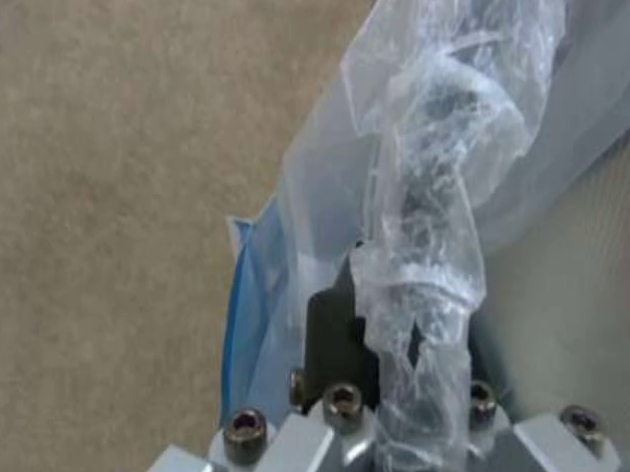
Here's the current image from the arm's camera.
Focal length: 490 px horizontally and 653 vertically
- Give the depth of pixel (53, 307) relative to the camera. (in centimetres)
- Approximately 34 centimetres.
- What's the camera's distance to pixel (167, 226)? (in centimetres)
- Approximately 39 centimetres.
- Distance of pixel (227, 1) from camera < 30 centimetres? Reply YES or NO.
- NO.
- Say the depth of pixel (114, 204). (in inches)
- Approximately 15 inches.
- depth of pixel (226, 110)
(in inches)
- Approximately 17 inches.
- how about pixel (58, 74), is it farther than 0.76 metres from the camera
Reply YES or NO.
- NO.
